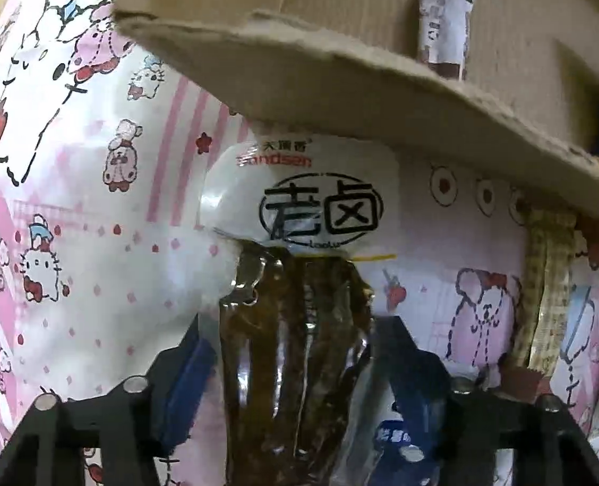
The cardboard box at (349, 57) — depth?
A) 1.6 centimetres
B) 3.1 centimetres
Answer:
B
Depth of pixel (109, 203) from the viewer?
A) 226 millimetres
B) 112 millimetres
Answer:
B
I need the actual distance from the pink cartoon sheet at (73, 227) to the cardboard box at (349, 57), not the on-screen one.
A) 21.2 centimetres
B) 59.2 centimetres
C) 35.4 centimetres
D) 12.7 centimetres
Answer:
D
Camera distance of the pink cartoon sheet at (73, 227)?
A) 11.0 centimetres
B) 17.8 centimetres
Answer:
A
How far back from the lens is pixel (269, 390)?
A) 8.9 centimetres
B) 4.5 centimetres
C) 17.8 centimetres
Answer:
A
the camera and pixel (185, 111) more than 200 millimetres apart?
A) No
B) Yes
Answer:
A
